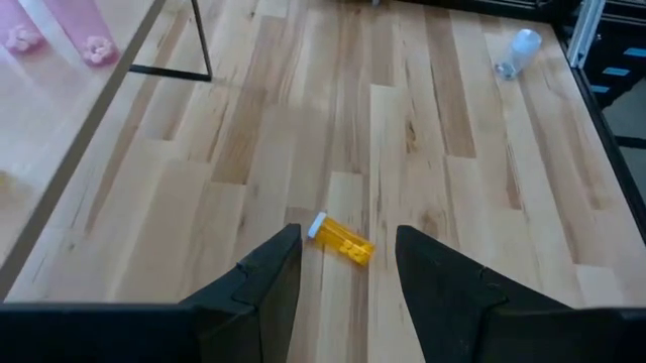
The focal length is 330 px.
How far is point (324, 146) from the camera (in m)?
0.38
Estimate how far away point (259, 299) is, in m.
0.06
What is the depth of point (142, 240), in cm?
30.6
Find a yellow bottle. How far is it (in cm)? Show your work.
Pixel: (328, 232)
Endpoints: (313, 222), (368, 258)
Apparent span = √((368 − 313)² + (258 − 222)²) = 66 px
Physical span ≈ 6.4 cm
Depth = focal length × physical span / apparent span = 330 × 6.4 / 66 = 32.0 cm
